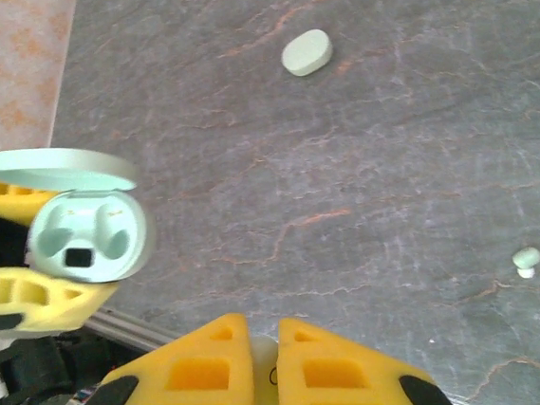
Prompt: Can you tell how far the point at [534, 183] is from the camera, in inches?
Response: 13.2 inches.

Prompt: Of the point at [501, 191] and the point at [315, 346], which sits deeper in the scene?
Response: The point at [501, 191].

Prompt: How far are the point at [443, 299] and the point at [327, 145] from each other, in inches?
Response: 7.9 inches.

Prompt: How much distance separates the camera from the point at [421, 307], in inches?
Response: 14.5 inches.

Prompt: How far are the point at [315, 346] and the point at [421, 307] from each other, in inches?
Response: 13.1 inches.

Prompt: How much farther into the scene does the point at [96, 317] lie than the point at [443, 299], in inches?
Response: 8.5 inches.

